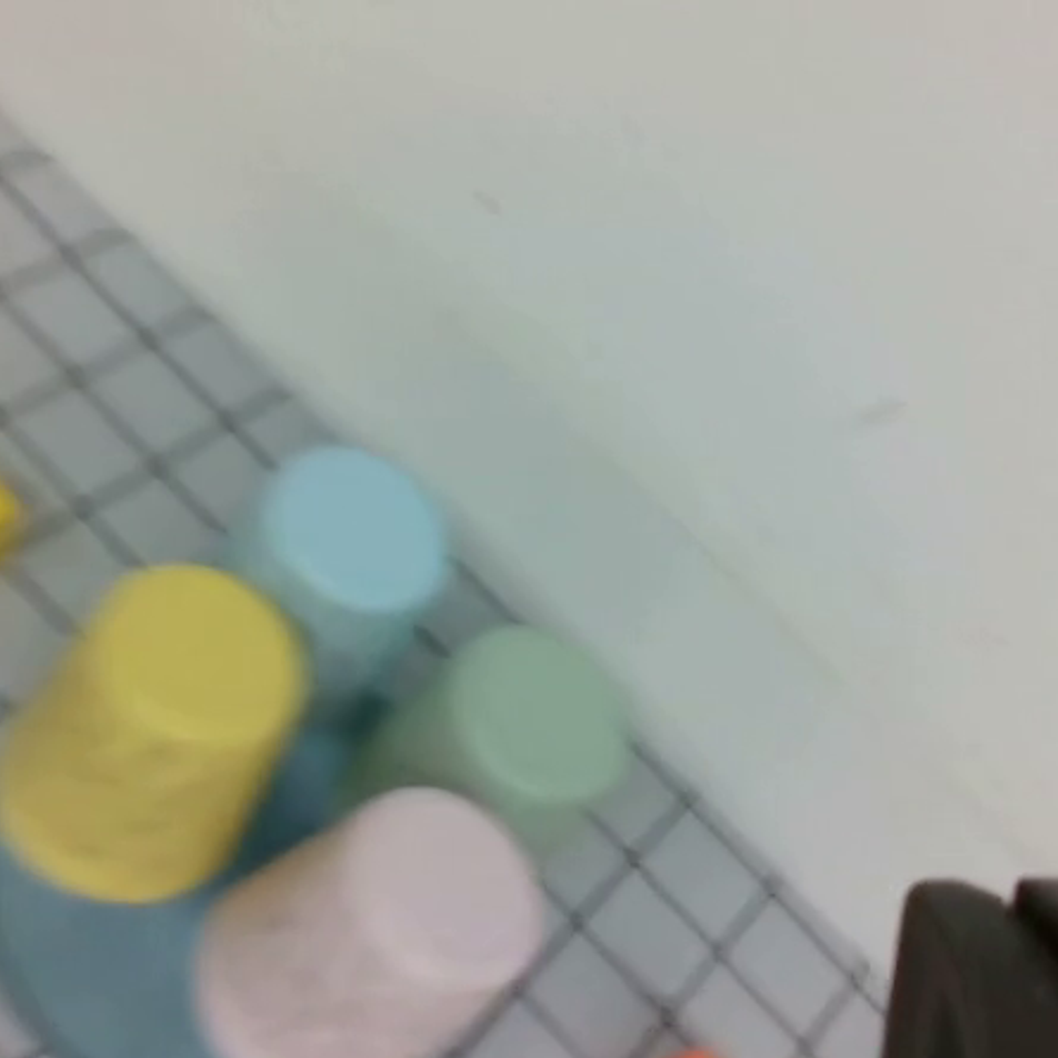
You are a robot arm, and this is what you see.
Q1. How wide does the pink cup at pixel (364, 954) measure (inches)? Just the number.
A1. 2.7

Q2. Need to know how long the pink cup at pixel (364, 954) is before moving on. Use inches. Just the number.
A2. 4.3

Q3. Out of the stand at pixel (65, 964) and the pink cup at pixel (364, 954), which one is the farther away?
A3. stand

